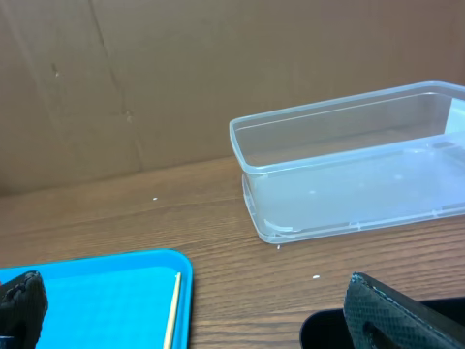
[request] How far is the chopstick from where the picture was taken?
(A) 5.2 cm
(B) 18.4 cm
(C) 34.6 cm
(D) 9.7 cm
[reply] C
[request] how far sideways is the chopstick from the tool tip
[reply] 1.8 cm left
